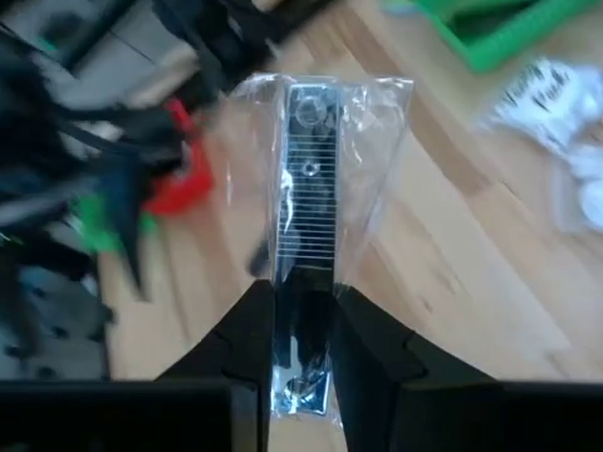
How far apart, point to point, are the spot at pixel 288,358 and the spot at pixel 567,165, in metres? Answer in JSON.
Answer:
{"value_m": 0.390}
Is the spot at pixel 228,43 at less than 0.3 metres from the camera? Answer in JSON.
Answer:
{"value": false}
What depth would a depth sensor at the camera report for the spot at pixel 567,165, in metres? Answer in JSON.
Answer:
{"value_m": 0.391}
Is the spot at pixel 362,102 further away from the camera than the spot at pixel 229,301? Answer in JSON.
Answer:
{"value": false}
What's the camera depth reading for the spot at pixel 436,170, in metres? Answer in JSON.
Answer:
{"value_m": 0.444}
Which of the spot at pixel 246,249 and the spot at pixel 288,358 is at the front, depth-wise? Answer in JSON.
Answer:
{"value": "spot at pixel 288,358"}
